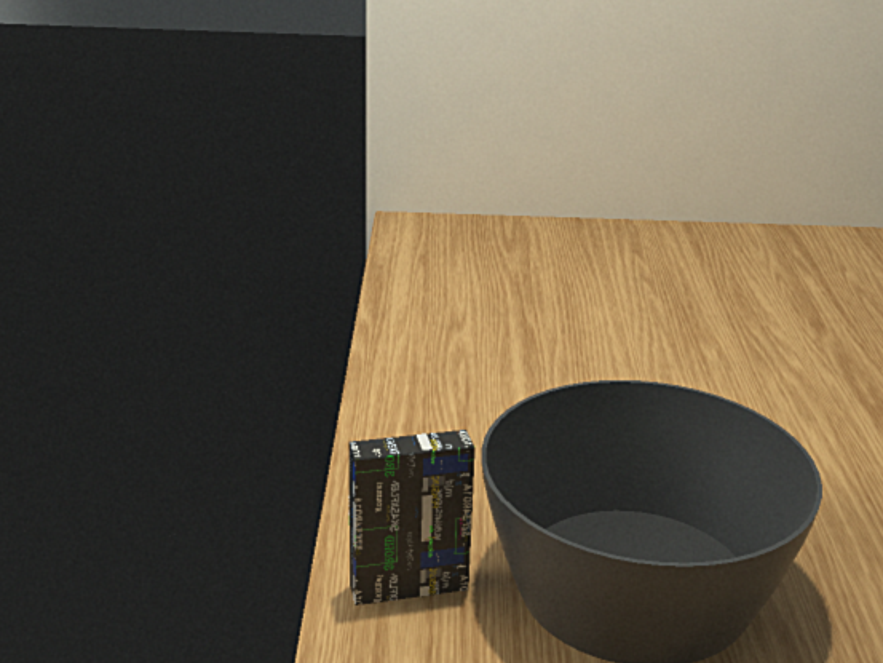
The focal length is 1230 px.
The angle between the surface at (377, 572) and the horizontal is 90 deg.
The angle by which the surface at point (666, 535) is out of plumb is 90 deg.
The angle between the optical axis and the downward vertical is 63 deg.
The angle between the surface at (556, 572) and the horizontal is 76 deg.
